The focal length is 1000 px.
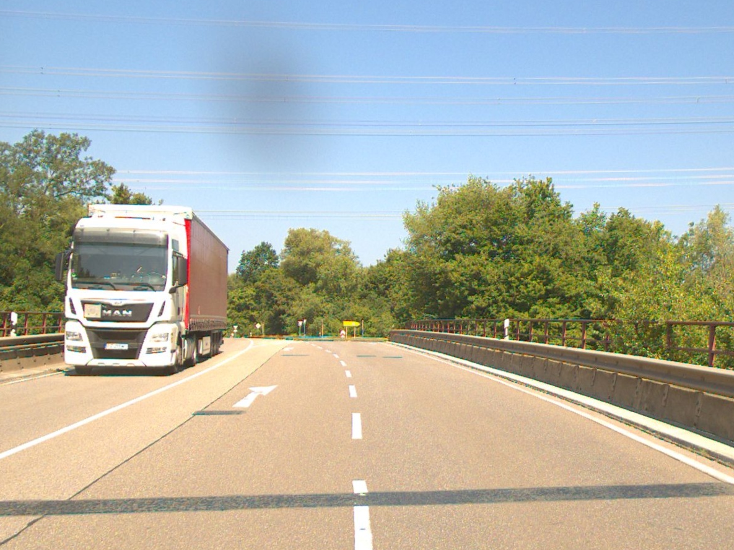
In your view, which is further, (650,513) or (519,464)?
(519,464)

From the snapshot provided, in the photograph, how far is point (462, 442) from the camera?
1143cm

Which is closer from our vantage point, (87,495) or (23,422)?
(87,495)

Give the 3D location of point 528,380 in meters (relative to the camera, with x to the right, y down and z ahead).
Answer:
(3.55, 2.19, 21.69)

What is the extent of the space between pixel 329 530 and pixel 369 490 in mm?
1553

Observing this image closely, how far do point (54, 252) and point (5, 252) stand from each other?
2598 millimetres

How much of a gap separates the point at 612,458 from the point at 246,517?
4.38m

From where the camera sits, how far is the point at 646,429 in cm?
1266

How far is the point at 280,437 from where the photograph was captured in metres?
12.0

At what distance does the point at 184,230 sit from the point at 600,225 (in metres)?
45.7

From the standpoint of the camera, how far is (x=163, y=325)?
24.4 m

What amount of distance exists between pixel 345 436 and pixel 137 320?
13.4 meters

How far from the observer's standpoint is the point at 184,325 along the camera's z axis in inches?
1023

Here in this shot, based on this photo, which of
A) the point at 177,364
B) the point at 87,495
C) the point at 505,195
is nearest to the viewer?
the point at 87,495

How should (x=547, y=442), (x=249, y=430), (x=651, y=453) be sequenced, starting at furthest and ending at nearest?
(x=249, y=430) → (x=547, y=442) → (x=651, y=453)

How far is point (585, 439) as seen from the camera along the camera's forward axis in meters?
11.6

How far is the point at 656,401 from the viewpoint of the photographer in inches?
544

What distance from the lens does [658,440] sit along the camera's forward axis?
38.1ft

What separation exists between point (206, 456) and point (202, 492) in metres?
2.01

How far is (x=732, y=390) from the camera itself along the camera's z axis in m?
11.0

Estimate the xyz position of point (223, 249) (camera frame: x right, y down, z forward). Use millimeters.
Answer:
(-5300, -921, 37887)

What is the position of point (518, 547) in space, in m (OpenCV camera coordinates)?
(0.99, 1.71, 6.46)

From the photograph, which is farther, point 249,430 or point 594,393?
point 594,393
